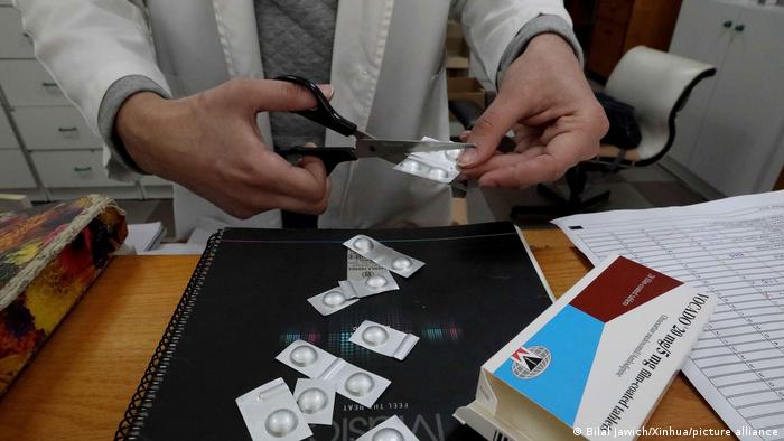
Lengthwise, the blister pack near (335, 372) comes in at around 6 centimetres.
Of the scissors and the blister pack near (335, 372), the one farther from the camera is the scissors.
